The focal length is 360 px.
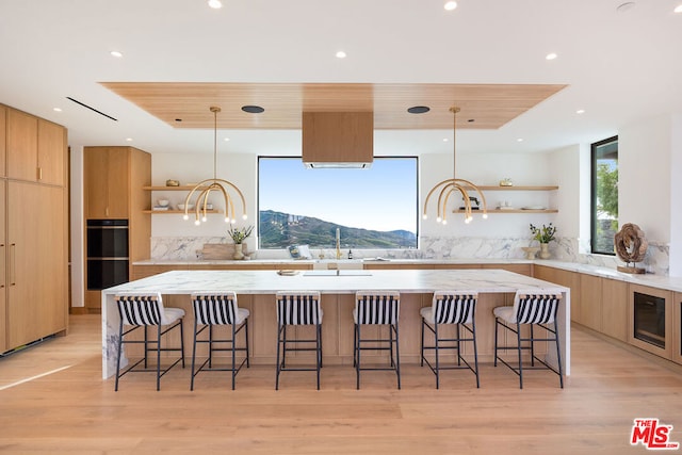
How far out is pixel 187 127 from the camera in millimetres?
4477

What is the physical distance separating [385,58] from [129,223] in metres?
5.01

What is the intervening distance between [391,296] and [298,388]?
45.6 inches

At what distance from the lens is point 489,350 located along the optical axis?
3.75 m

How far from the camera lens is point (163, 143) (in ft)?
18.1

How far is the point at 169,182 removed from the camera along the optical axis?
618 cm

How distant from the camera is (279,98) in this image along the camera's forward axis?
3510mm

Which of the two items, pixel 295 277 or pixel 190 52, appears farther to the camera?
pixel 295 277

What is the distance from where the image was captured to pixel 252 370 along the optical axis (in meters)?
3.57

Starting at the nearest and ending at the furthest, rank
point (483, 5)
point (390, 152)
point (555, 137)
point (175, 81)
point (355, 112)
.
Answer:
point (483, 5), point (175, 81), point (355, 112), point (555, 137), point (390, 152)

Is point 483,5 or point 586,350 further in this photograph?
point 586,350

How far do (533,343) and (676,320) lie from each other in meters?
1.34

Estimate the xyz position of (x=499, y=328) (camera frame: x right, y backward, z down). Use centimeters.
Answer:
(165, -375, 106)

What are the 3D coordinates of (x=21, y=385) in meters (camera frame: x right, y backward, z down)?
(-2.90, -3.28, 1.43)

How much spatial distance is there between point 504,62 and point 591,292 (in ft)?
11.6

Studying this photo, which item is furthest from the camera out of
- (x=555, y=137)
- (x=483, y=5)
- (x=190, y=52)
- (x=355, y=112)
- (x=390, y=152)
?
(x=390, y=152)

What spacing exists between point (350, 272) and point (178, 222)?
3.71m

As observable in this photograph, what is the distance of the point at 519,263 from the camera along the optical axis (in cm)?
592

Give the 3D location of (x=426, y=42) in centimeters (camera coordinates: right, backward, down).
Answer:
(59, -249, -128)

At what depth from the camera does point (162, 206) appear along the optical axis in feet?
20.5

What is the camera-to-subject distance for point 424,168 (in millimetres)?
6551

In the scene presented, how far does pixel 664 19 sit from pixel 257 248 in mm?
5834

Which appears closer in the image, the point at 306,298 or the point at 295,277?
the point at 306,298
